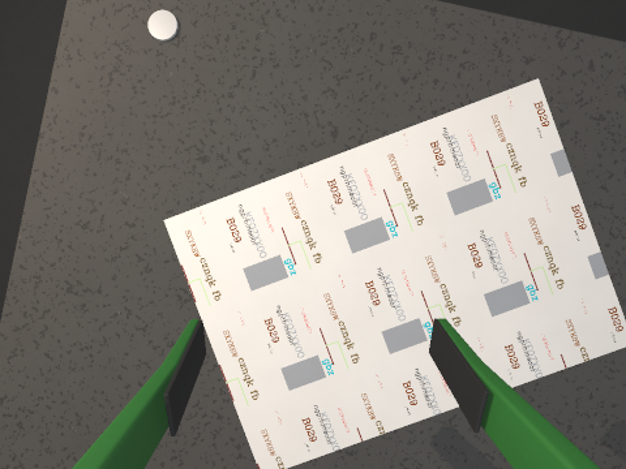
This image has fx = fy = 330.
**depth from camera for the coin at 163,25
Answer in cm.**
23.8 centimetres

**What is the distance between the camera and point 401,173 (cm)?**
24.7 centimetres

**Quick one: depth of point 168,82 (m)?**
0.241 metres

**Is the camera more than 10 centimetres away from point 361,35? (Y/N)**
Y

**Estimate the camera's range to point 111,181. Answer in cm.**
24.2 centimetres

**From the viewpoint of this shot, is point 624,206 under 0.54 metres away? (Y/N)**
Y

